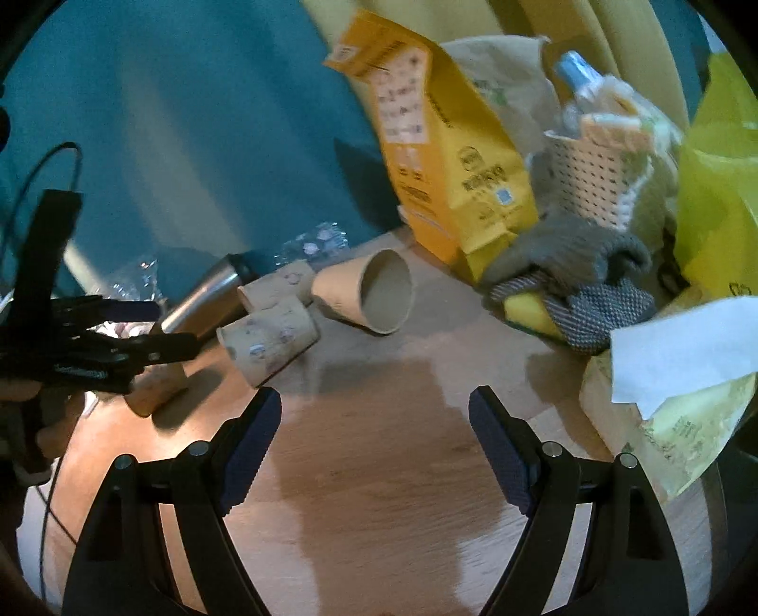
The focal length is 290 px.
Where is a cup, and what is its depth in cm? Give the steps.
Pixel: (369, 292)
Opposite edges: (323, 310), (412, 283)
Apparent size = √((412 - 323)² + (310 - 283)²) = 93 px
Physical size ≈ 8.9 cm
Depth = focal length × physical size / apparent size = 290 × 8.9 / 93 = 27.8 cm
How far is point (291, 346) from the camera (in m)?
0.267
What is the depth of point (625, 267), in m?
0.121
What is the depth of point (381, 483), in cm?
16.2
